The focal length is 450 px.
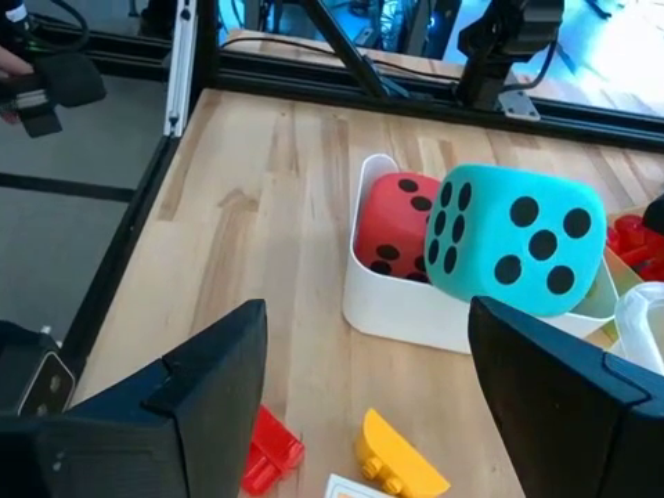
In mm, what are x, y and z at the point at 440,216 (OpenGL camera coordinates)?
(70, 21, -291)

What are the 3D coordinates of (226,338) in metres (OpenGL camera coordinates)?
(-0.019, -0.016, -0.083)

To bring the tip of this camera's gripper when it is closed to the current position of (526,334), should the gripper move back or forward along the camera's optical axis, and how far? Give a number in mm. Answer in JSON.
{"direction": "back", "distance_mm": 26}

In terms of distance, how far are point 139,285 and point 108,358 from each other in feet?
0.212

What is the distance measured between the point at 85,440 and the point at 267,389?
0.290m

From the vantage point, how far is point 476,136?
58.5cm

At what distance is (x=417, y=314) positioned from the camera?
323mm

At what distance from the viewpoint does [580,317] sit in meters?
0.297

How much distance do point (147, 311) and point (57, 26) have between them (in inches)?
17.92

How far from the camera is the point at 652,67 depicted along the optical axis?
3.088 metres

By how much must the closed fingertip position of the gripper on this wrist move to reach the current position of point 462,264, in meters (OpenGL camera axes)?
(0.061, 0.009, -0.142)

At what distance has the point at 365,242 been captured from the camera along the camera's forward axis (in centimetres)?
33.5

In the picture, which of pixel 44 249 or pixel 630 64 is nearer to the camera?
pixel 44 249

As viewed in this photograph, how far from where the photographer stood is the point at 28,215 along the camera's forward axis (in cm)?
144.0

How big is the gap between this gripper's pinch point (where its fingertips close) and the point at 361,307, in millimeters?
225

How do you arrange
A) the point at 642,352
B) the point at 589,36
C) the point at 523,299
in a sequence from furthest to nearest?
1. the point at 589,36
2. the point at 523,299
3. the point at 642,352

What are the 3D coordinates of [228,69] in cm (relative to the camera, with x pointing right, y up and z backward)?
(-13.2, 23.0, -57.9)

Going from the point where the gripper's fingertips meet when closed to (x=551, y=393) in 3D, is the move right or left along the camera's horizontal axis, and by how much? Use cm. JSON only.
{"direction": "right", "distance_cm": 2.5}

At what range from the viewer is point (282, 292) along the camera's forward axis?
37.4 cm

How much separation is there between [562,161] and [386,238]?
37.3cm

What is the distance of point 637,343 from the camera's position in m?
0.210

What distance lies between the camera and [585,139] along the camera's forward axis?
2.016 ft

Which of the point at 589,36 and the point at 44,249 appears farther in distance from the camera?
the point at 589,36

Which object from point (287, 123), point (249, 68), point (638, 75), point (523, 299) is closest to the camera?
point (523, 299)

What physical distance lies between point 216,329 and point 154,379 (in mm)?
21

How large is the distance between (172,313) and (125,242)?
8.5 cm

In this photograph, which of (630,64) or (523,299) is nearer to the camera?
(523,299)
